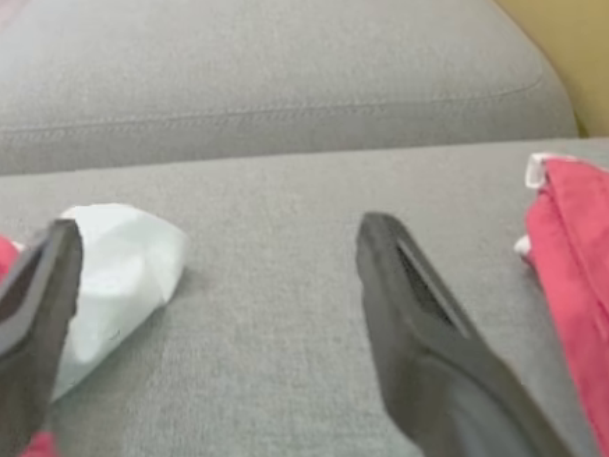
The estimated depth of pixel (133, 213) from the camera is 26.9 centimeters.
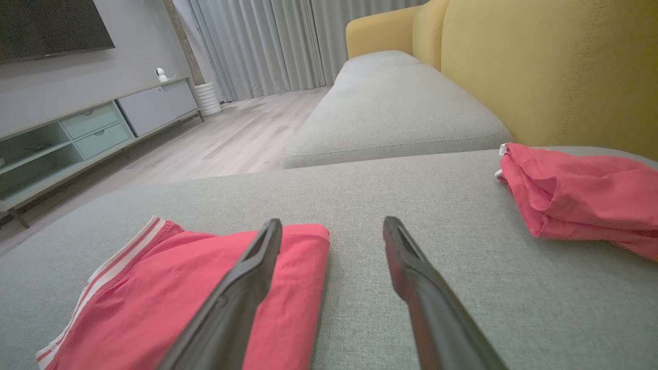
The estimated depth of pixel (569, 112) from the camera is 45.2 centimeters.
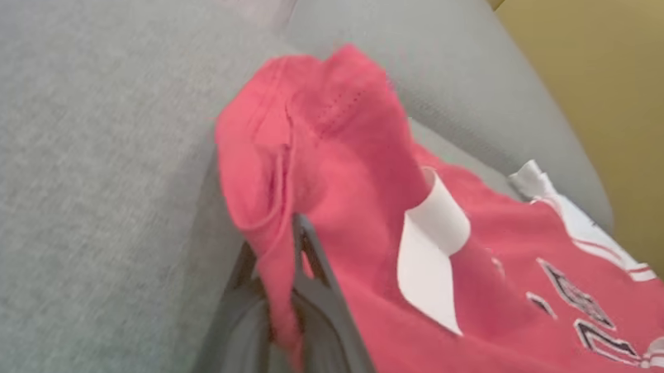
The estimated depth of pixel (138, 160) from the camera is 15.0 centimeters.
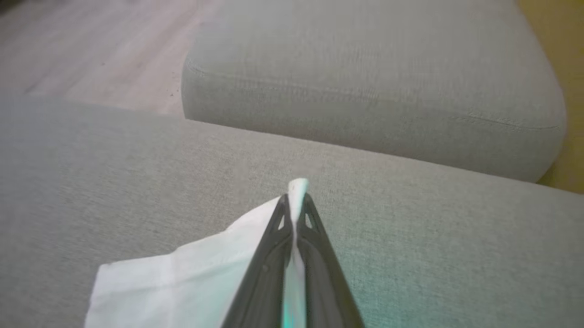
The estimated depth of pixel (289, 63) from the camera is 28.8 centimeters.
